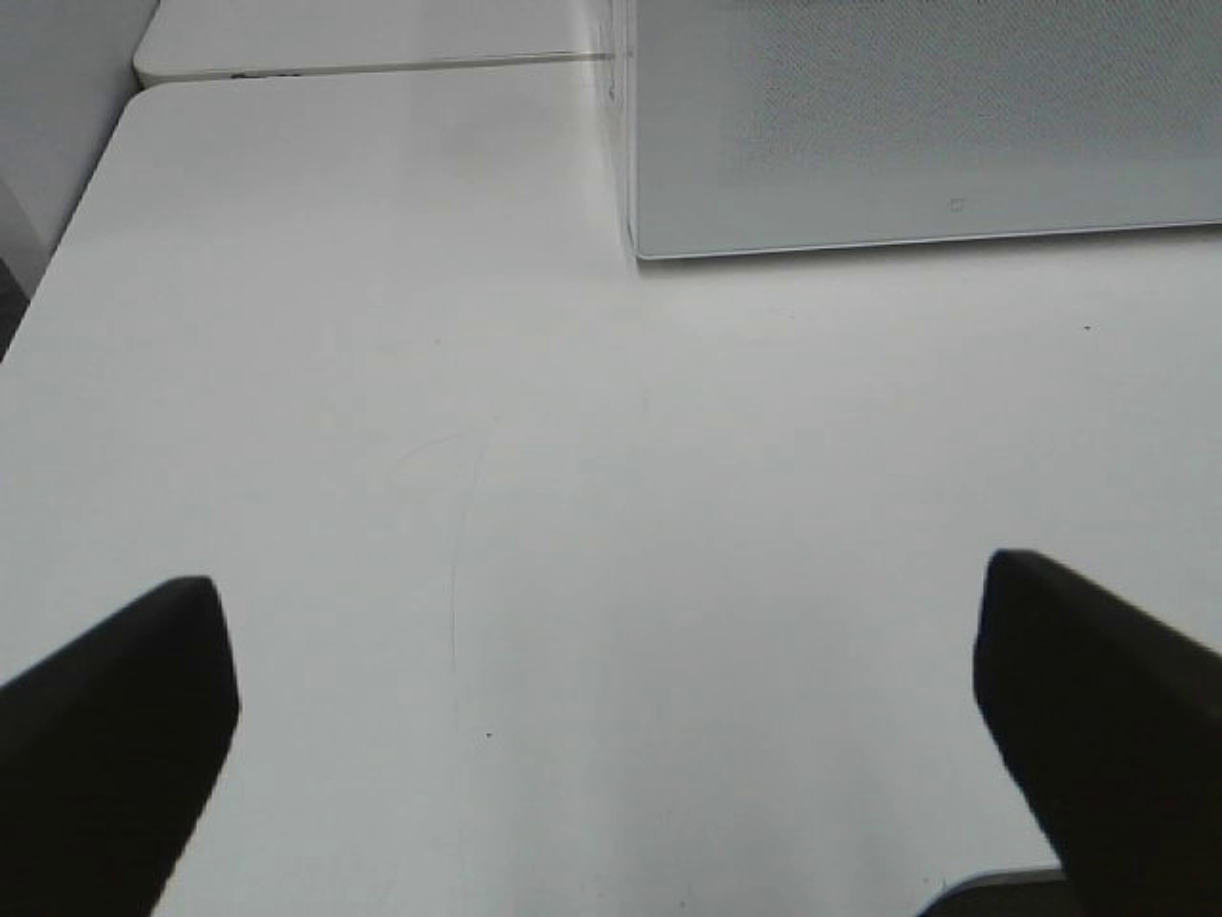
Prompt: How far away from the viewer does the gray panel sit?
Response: 46.7cm.

